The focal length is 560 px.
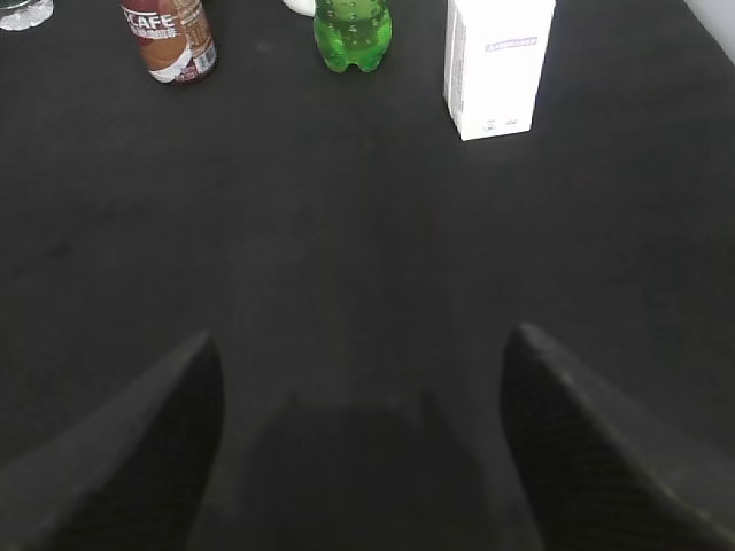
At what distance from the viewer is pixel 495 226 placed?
338 millimetres

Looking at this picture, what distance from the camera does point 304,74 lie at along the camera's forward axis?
430 millimetres

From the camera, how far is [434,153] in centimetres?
37.5

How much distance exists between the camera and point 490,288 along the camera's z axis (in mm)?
314

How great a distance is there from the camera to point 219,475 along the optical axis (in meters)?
0.264

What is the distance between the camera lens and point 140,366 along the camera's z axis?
11.72 inches

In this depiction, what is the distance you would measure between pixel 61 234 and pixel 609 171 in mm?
344

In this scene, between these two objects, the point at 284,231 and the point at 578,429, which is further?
the point at 284,231

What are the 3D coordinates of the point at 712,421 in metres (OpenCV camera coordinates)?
(0.162, 0.079, 0.268)

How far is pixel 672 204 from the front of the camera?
341mm

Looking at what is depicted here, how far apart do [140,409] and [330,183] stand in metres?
0.290

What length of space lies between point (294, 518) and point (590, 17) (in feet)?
1.380

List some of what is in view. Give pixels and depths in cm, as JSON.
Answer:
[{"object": "white carton", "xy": [496, 64], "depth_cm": 34.0}]

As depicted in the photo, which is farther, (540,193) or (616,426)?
(540,193)

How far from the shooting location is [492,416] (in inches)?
10.77

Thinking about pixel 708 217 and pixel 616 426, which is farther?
pixel 708 217

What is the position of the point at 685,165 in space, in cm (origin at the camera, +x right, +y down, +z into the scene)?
(19.8, -5.6, 35.8)

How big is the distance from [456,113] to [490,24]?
7.0cm
